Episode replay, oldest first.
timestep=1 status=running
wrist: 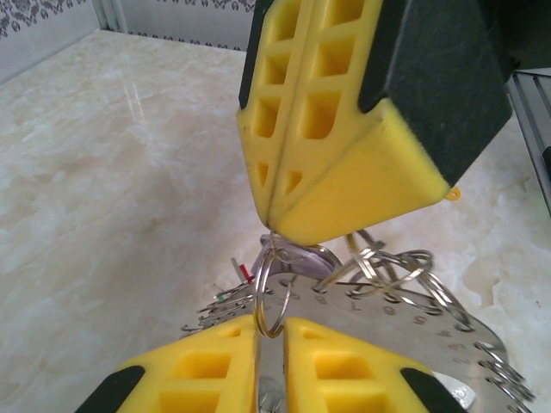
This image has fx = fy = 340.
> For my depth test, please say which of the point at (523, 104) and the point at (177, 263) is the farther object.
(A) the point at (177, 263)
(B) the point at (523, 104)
(B)
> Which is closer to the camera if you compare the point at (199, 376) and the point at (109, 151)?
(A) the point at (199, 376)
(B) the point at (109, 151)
(A)
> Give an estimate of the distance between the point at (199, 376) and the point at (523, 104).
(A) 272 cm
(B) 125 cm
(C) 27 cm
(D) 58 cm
(D)
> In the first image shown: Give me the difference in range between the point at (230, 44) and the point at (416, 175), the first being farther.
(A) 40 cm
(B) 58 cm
(B)
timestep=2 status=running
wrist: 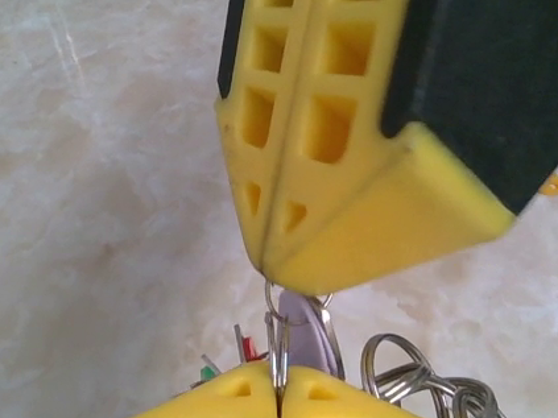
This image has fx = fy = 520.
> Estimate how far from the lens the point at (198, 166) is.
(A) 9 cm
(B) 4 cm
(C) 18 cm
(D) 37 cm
(D)
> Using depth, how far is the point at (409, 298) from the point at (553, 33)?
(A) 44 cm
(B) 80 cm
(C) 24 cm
(C)
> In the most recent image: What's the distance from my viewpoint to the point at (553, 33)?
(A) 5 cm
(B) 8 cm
(B)
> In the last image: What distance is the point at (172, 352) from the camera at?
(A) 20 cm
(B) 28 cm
(B)
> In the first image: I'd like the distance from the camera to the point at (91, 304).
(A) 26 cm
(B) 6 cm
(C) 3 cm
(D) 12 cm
(A)
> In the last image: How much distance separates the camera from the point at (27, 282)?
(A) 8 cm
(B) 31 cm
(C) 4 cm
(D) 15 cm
(B)
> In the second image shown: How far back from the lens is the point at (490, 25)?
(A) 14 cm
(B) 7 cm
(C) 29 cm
(B)
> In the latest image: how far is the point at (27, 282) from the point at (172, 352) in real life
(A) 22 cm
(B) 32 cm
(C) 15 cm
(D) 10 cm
(D)
